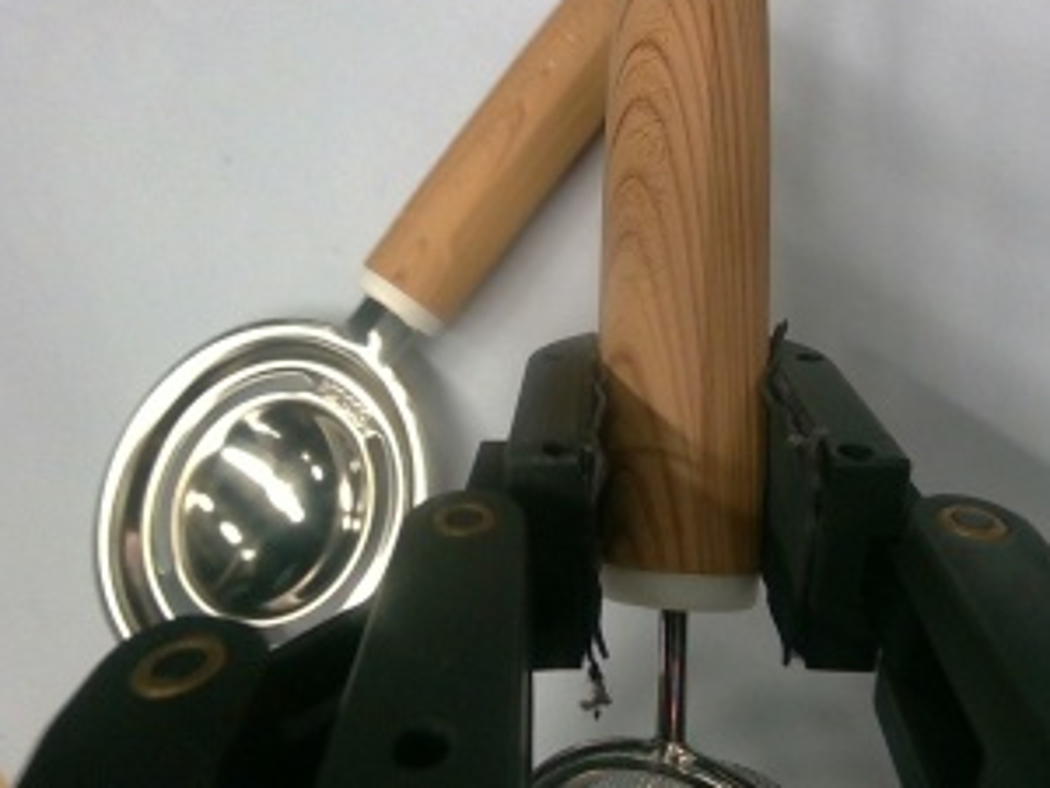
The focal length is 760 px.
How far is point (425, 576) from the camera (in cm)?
6.5
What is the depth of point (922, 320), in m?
0.135
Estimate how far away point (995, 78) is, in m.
0.141
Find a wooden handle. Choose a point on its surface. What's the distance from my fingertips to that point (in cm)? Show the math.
Where the fingertips would meet: at (657, 411), depth ≈ 11.2 cm
Wooden handle: at (684, 323), depth ≈ 9.5 cm
Forward = object depth − fingertip depth = 9.5 − 11.2 = -1.7 cm
Right of the fingertips ≈ 0.2 cm
Down from the fingertips ≈ -1.2 cm
Straight-line distance = √(forward² + right² + down²) = √((-1.7)² + 0.2² + (-1.2)²) = 2.1 cm
